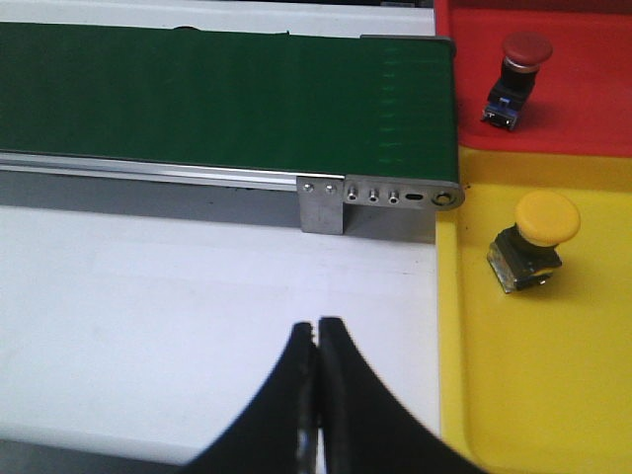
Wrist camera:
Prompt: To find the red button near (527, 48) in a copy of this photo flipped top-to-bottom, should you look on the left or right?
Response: Right.

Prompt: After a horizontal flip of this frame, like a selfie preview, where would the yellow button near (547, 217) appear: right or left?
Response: Left.

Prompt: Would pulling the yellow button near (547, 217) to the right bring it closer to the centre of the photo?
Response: No.

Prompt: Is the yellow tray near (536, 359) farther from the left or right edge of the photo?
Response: Left.

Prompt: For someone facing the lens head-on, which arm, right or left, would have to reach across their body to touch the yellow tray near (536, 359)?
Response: Right.

